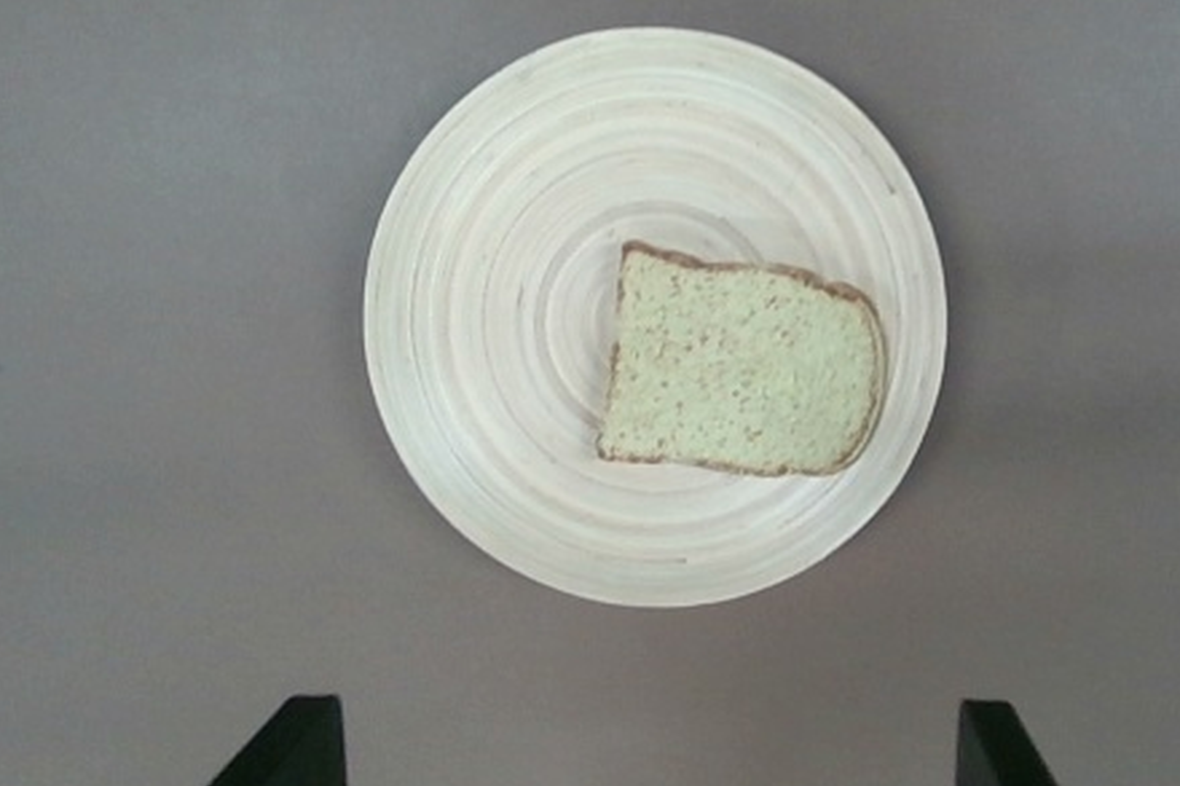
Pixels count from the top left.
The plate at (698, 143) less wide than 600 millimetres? yes
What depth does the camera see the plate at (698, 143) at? I'd estimate 537 millimetres.
